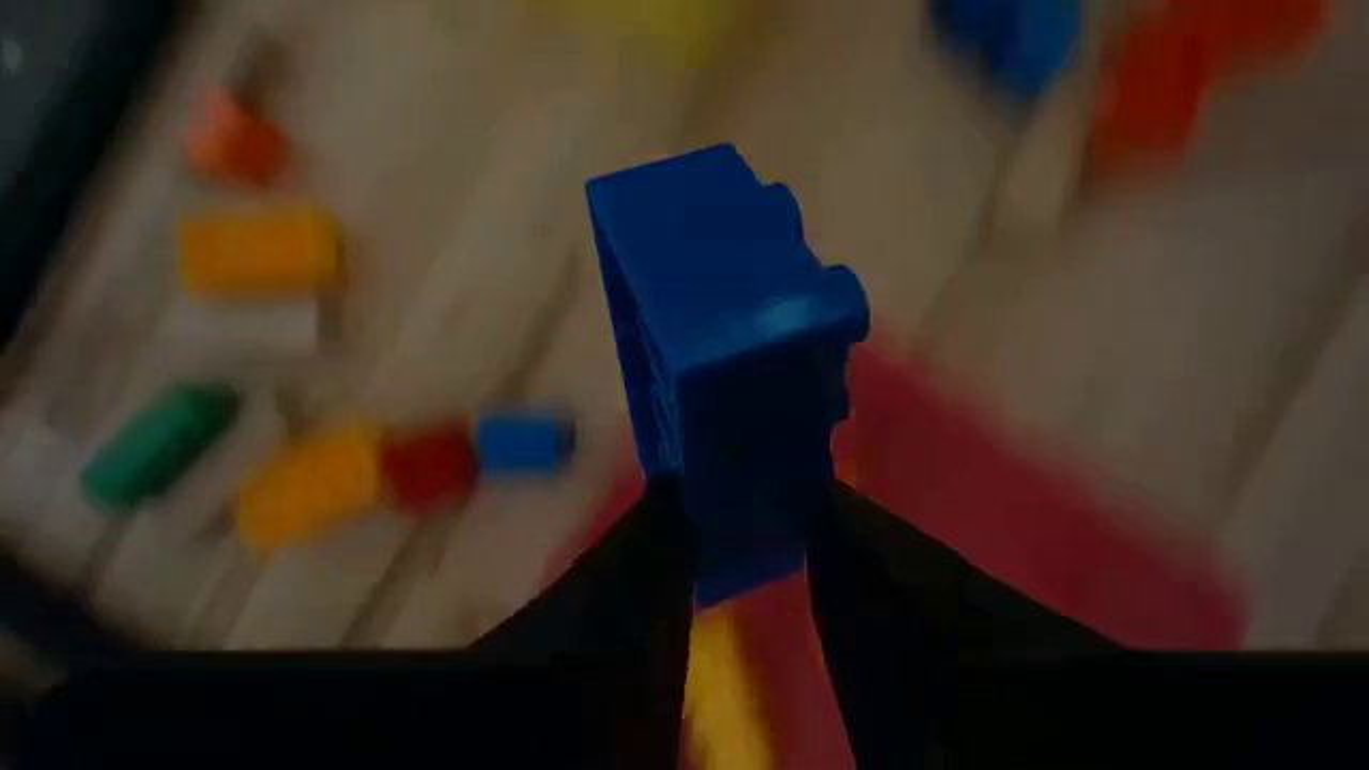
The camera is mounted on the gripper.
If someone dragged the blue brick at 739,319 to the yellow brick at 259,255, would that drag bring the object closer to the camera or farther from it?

farther

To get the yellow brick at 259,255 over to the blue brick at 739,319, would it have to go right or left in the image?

right

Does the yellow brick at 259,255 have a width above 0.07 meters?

no

